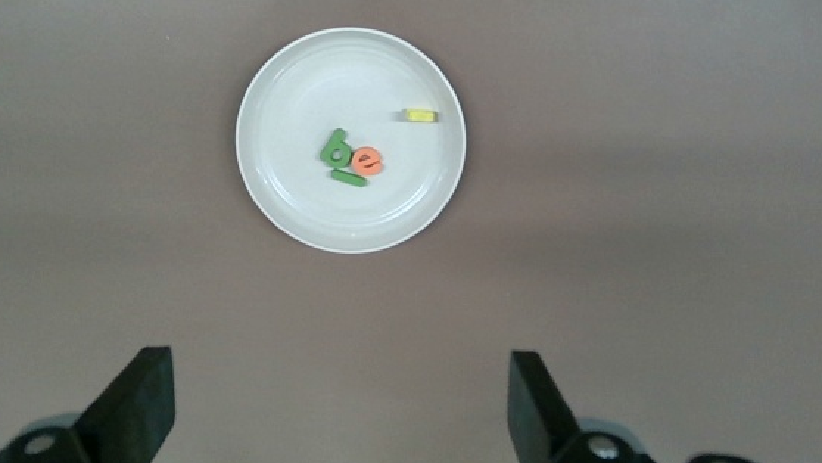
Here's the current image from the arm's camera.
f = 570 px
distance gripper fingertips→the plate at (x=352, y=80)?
35.6 cm

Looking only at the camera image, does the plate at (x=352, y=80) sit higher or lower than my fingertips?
higher

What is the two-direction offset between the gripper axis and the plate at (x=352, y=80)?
left by 1.3 cm, then up by 8.6 cm

